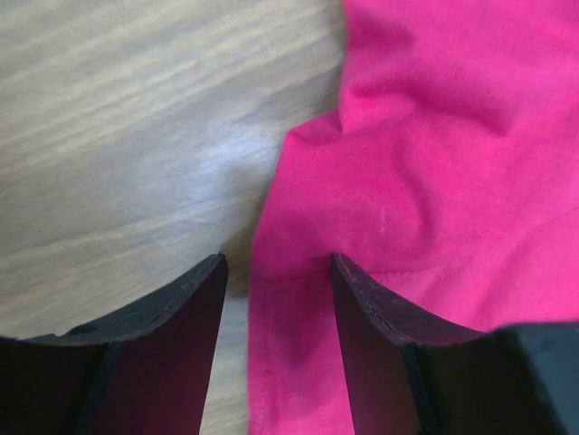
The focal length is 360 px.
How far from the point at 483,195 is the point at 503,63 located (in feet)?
0.160

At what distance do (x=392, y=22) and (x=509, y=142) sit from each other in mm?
65

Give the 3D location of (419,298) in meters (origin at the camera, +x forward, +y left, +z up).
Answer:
(0.152, -0.055, -0.033)

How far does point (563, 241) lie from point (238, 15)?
0.159m

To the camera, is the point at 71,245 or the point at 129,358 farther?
the point at 71,245

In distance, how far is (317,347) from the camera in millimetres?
160

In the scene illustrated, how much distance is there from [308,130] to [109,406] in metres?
0.110

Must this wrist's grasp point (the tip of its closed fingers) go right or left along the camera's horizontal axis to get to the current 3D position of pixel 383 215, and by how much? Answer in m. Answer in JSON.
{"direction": "right", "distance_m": 0.042}

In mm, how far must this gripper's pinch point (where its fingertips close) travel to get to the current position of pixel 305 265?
12

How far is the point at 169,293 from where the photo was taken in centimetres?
9.9

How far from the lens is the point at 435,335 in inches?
2.63

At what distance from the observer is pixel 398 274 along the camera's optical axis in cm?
15.2

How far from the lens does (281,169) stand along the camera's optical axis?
141 millimetres

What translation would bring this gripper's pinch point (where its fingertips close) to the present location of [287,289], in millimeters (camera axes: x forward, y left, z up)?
(5, -4, -13)

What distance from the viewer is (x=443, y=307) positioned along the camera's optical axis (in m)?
0.152

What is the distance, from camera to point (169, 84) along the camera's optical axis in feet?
0.448

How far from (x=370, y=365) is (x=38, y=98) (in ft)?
0.511

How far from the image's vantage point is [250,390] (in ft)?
0.544

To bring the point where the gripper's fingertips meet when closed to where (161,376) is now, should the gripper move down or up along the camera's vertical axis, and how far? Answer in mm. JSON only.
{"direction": "down", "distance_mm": 18}

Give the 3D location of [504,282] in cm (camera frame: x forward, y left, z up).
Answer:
(15.2, -9.2, -2.6)

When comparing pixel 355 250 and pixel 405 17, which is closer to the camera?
pixel 405 17

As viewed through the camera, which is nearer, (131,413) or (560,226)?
(131,413)

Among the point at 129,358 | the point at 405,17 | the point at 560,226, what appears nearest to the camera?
the point at 129,358

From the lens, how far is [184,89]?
13.7cm

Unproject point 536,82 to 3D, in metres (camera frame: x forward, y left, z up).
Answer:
(0.129, -0.090, 0.051)

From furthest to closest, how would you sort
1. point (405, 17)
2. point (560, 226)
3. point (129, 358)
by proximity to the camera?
point (560, 226)
point (405, 17)
point (129, 358)
